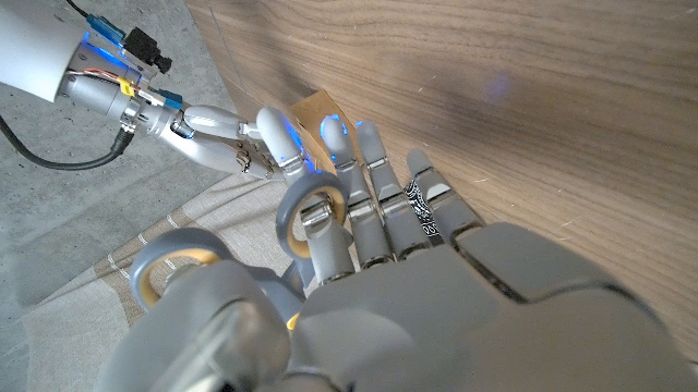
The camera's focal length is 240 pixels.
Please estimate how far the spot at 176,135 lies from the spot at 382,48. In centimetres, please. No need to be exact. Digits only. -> 25
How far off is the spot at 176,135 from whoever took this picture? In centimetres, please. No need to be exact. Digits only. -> 29
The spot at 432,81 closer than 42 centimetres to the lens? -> Yes
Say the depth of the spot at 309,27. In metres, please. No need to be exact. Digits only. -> 0.31
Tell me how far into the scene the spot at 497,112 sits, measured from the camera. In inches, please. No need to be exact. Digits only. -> 7
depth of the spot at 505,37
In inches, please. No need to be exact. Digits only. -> 6
